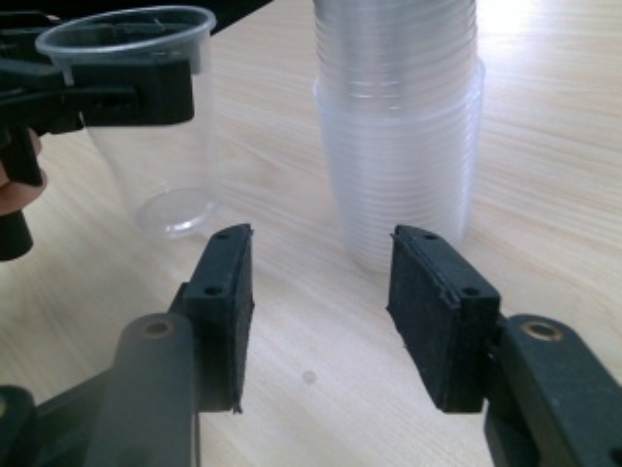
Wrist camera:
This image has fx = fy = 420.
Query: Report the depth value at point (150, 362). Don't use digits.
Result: fifty-nine millimetres
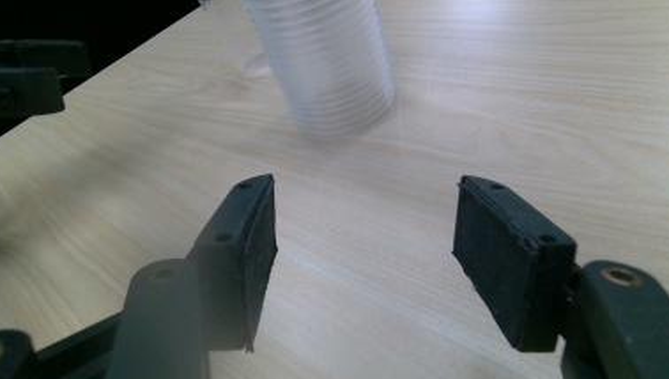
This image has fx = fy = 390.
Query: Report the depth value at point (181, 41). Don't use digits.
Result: four hundred sixty-six millimetres
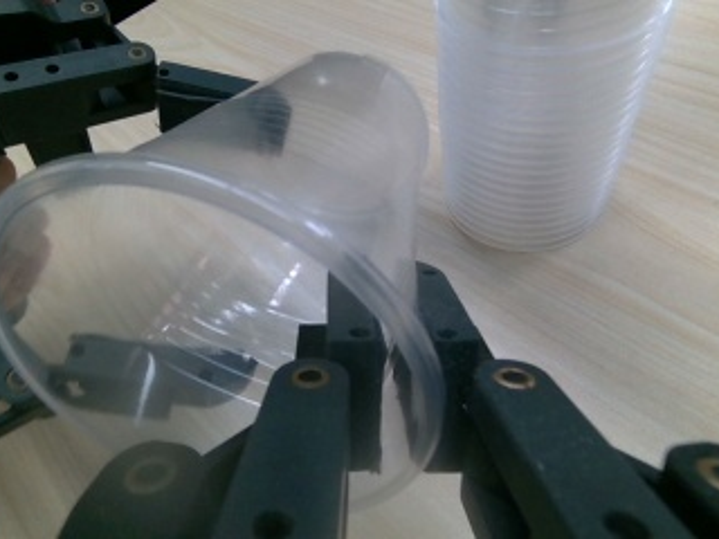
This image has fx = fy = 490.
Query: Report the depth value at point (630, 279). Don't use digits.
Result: one hundred ninety-three millimetres
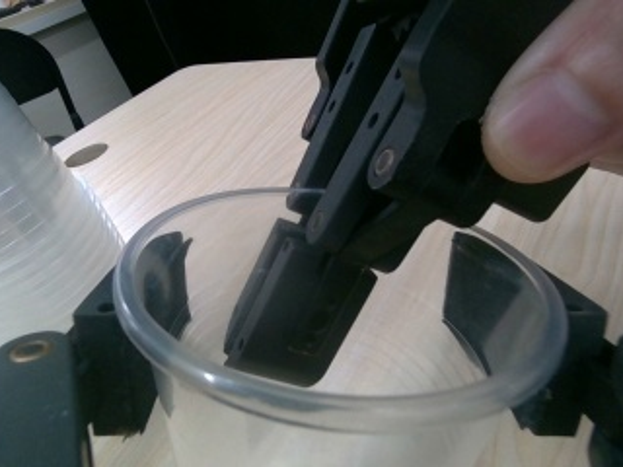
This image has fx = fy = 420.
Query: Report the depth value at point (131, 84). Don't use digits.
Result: one thousand three hundred forty-three millimetres
